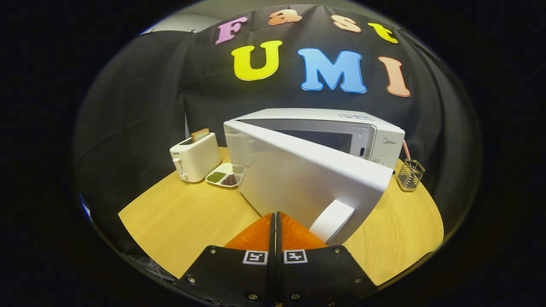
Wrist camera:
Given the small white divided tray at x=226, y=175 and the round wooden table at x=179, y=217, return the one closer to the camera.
the round wooden table

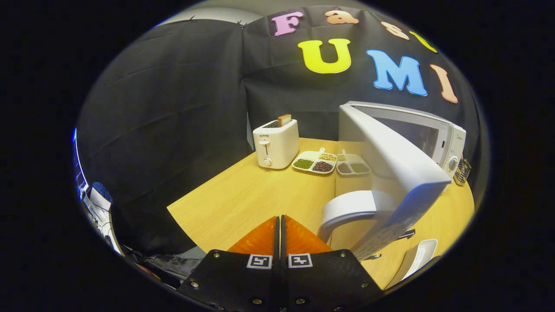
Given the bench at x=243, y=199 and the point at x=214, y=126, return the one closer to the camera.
the bench at x=243, y=199

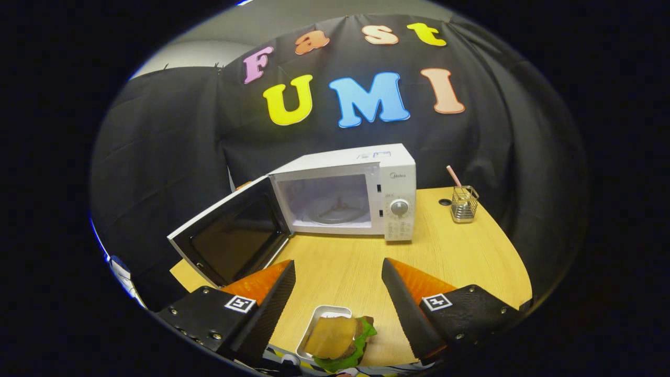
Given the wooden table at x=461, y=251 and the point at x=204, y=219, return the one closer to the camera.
the point at x=204, y=219

